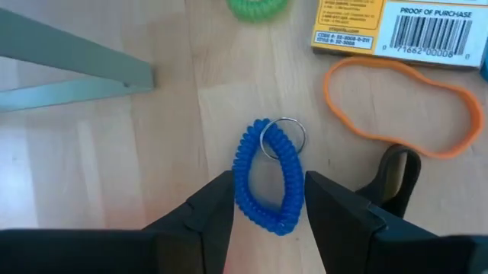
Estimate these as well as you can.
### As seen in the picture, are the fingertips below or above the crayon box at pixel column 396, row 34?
Below.

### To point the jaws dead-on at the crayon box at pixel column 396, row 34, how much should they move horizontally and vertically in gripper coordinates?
Right: 5.7 cm / up: 6.2 cm.

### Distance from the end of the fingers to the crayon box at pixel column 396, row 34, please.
8.7 cm.

